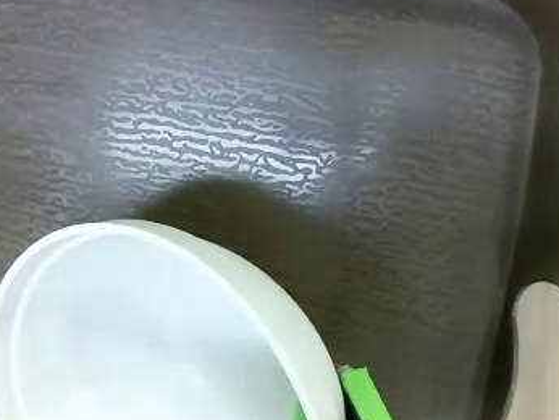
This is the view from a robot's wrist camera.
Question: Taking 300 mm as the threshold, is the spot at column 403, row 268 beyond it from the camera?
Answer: Nope

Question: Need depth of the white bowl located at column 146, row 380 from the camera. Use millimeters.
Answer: Maybe 187 mm.

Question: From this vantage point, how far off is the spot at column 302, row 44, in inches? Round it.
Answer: Around 7 in.

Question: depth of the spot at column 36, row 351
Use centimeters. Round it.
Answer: Close to 18 cm.

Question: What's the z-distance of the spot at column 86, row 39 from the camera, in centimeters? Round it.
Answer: 18 cm or so.

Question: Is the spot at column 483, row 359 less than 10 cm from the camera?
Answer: Nope

